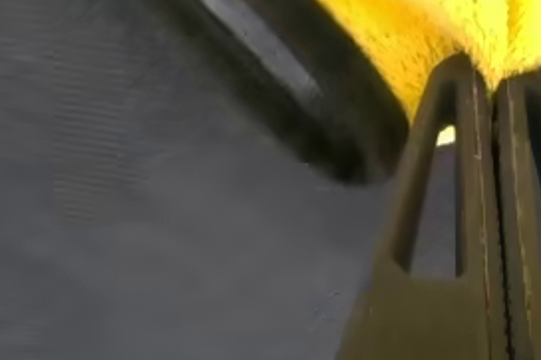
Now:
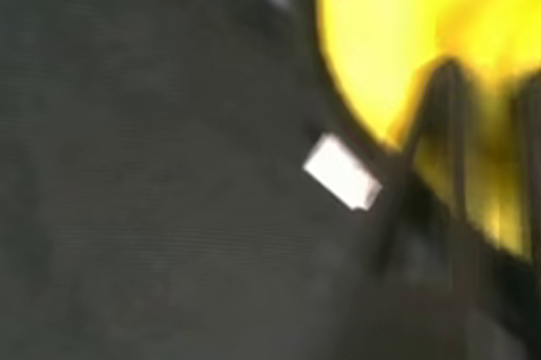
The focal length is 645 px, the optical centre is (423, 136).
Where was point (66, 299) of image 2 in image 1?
out of view
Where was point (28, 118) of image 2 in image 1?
out of view
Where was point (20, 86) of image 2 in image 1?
out of view
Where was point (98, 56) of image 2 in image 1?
out of view
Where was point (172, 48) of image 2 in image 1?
out of view
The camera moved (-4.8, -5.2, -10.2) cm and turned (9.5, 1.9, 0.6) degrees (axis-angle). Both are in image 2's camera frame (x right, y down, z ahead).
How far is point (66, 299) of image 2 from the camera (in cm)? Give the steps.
Match in image 1: out of view, so can't triangulate
Depth: about 21.7 cm
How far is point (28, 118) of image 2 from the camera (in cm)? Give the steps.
Match in image 1: out of view, so can't triangulate
Depth: about 19.8 cm
